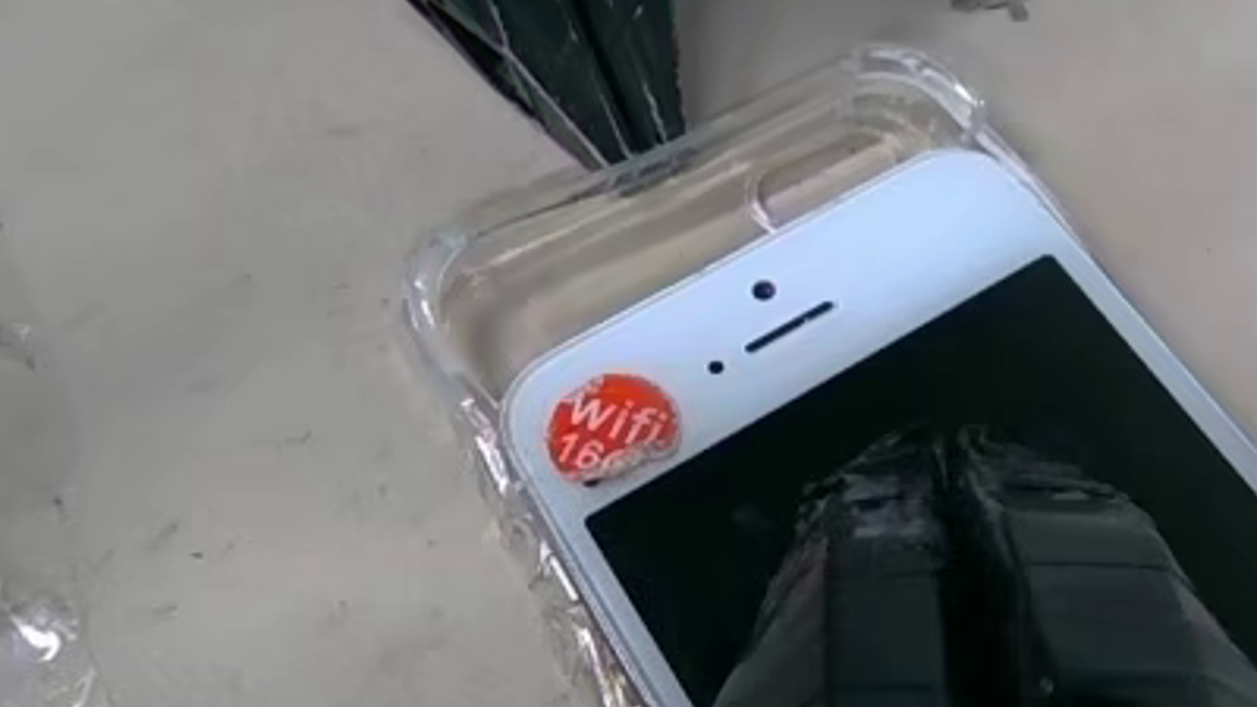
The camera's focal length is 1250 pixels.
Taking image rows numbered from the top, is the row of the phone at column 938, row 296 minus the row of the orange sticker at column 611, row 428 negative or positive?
Negative
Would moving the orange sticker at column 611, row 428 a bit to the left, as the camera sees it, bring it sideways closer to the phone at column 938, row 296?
No
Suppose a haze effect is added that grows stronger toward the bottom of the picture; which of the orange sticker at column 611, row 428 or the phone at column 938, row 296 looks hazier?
The orange sticker
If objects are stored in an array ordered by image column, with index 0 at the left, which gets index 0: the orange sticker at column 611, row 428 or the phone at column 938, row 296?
The orange sticker
